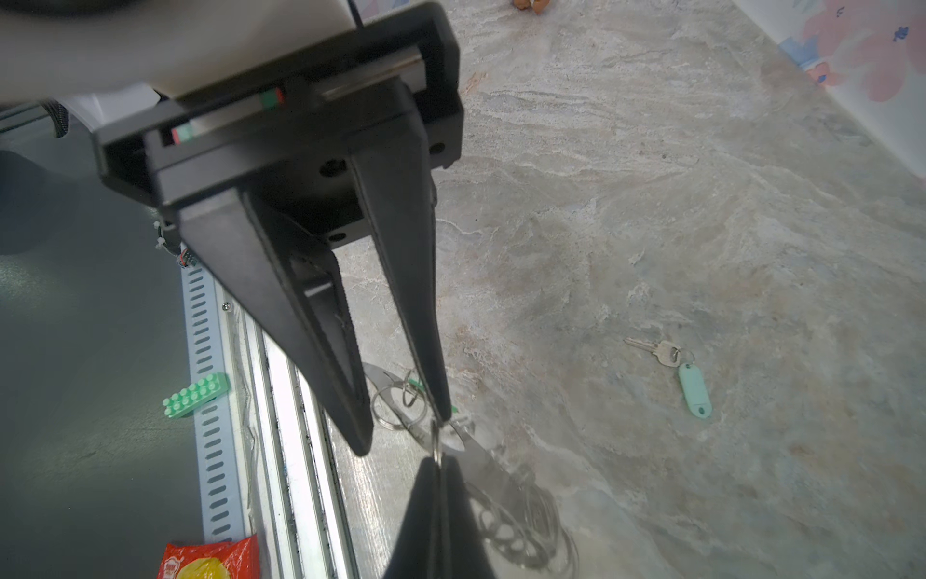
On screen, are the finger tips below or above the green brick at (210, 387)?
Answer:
Below.
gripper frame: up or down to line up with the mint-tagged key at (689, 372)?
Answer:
Down.
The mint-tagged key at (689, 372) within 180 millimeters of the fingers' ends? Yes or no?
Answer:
No.
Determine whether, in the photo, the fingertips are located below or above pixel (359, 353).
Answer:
Below.
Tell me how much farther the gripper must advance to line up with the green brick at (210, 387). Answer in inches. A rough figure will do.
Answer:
8 inches.
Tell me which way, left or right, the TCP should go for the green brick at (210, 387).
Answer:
Left.
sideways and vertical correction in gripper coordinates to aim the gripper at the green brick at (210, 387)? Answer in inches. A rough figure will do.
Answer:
10 inches to the left, 6 inches down.
